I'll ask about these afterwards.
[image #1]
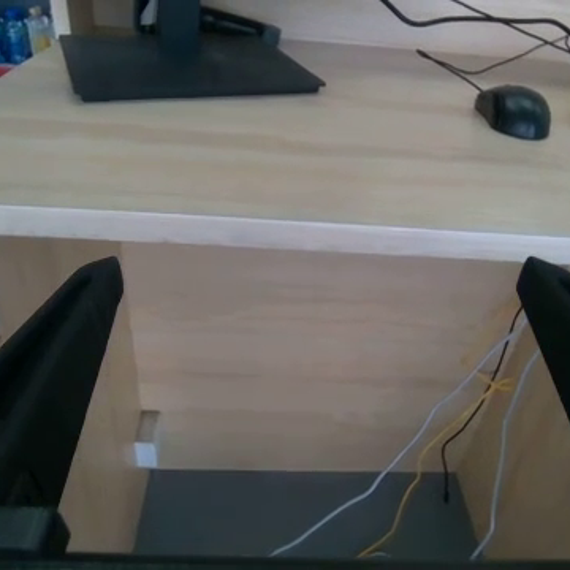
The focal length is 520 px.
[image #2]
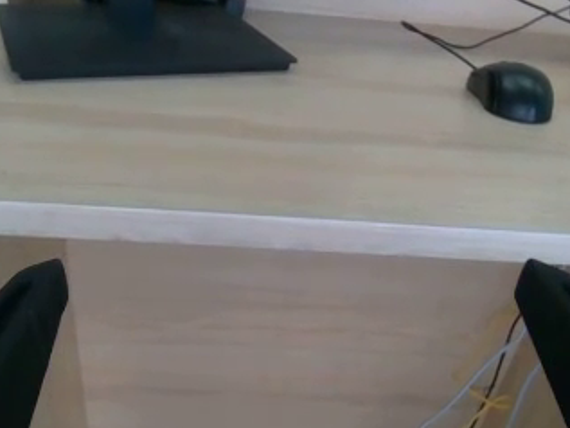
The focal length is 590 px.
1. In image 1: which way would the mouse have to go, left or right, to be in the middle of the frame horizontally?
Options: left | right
left
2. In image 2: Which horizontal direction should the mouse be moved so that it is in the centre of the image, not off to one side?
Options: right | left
left
